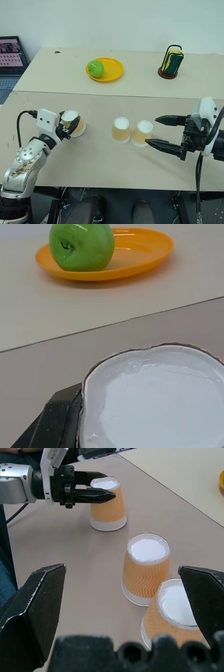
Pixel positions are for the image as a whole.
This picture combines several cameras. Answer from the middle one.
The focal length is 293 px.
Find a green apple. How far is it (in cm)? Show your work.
Pixel: (80, 239)
Opposite edges: (49, 239), (114, 239)
Size in the image = 114 − 49 = 65 px
Real size ≈ 7.5 cm
Distance = focal length × real size / size in the image = 293 × 7.5 / 65 = 33.8 cm
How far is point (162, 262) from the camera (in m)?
0.395
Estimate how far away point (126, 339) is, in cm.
25.4
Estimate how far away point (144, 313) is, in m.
0.287
